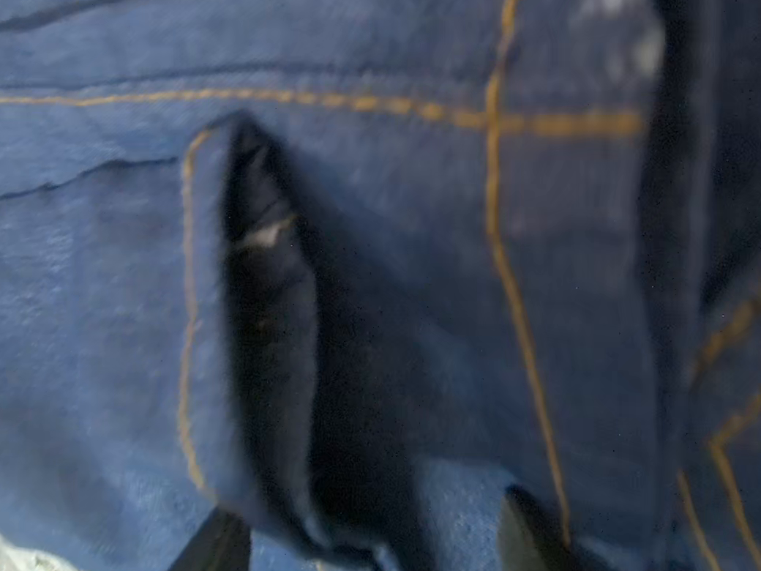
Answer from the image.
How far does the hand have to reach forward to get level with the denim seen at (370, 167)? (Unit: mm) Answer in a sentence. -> Ignoring sideways offset, the denim seen at (370, 167) is ahead of the fingertips along the approach axis by 11 mm.
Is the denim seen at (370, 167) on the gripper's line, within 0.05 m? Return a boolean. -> false
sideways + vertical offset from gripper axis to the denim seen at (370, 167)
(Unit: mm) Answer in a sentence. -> To line the gripper up with the denim seen at (370, 167) in its own frame, it should move 2 mm left and 63 mm up.
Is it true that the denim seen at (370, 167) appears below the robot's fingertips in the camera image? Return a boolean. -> False.
